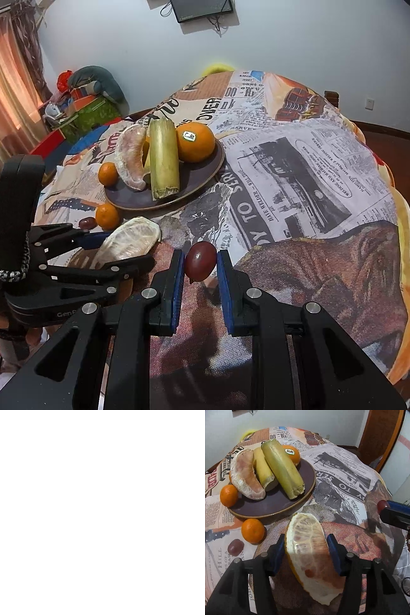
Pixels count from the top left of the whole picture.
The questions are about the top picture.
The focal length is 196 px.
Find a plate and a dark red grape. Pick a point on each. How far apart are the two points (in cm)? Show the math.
Plate: pixel (200, 180), depth ~ 25.0 cm
Dark red grape: pixel (200, 260), depth ~ 11.8 cm
Gap in the image plane ~ 6.9 cm
Depth gap = 25.0 - 11.8 = 13.2 cm
Distance = sqrt(gap in the image plane**2 + depth gap**2) = sqrt(6.9**2 + 13.2**2) = 14.9 cm
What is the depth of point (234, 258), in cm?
17.0
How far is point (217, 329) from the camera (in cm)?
12.7
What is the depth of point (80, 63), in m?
1.227
